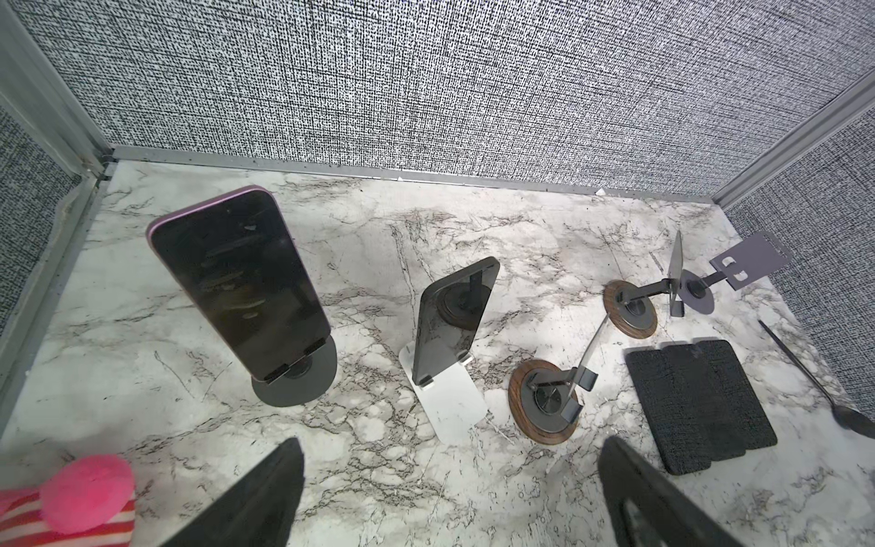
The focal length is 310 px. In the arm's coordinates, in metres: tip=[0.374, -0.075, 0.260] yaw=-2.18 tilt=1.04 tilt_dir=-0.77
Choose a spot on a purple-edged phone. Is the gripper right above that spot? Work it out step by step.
Purple-edged phone: at (237, 279)
Spot straight below the gripper: (381, 475)
Offset right in the picture ≈ -0.122 m
Offset up in the picture ≈ 0.108 m
Picture right, in the arm's axes = (cos(yaw), sin(yaw)) = (cos(-2.18), sin(-2.18)) = (-0.572, -0.820)
Picture up, in the arm's axes = (-sin(yaw), cos(yaw)) = (0.820, -0.572)
Move = offset right * picture right + offset up * picture up = -0.122 * (-0.572, -0.820) + 0.108 * (0.820, -0.572) = (0.158, 0.038) m
New position = tip + move = (0.374, -0.075) + (0.158, 0.038) = (0.532, -0.037) m
Length of the move = sqrt(0.158^2 + 0.038^2) = 0.163 m
Lined up (within 0.02 m)? 0.163 >= 0.02, so no
